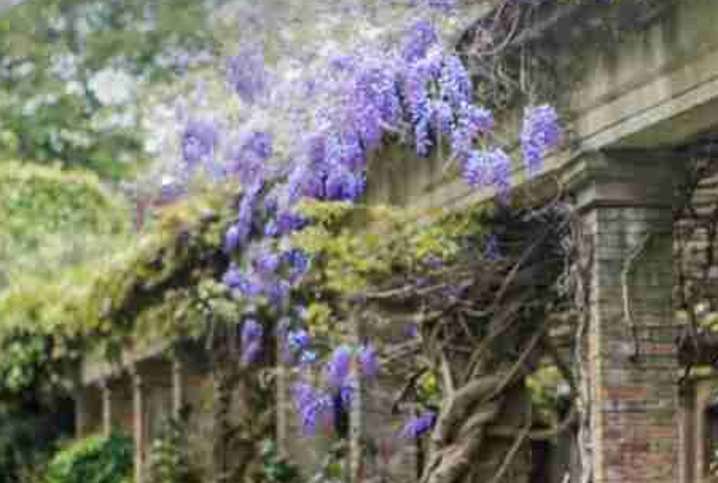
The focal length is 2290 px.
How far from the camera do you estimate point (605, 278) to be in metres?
10.9

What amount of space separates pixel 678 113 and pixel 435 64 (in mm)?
1533

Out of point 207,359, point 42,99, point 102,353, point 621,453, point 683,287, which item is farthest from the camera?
point 42,99

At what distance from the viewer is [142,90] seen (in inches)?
1417

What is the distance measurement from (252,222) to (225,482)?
11.1 feet

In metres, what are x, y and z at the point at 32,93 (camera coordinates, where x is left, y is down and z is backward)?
(5.34, -2.43, -37.89)

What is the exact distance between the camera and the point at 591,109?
10.9m

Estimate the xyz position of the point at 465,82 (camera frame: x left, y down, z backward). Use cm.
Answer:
(-51, -76, -1092)

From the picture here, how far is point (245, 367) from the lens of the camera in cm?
1773

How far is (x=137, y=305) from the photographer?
20784mm

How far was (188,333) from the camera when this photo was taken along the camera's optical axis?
1920cm

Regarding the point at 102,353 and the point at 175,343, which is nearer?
the point at 175,343

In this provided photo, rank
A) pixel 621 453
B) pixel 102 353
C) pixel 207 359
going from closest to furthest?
pixel 621 453
pixel 207 359
pixel 102 353

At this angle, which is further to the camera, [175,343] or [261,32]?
[175,343]

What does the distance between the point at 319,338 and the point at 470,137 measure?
3.08 metres

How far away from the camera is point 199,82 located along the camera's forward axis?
16.3m

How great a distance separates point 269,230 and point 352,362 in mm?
910

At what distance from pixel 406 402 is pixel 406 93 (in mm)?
2770

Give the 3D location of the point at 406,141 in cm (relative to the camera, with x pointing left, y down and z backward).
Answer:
(-25, -52, -1191)

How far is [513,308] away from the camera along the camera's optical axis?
41.0 ft

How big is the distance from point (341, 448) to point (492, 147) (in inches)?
141

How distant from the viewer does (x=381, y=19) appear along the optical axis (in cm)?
1171
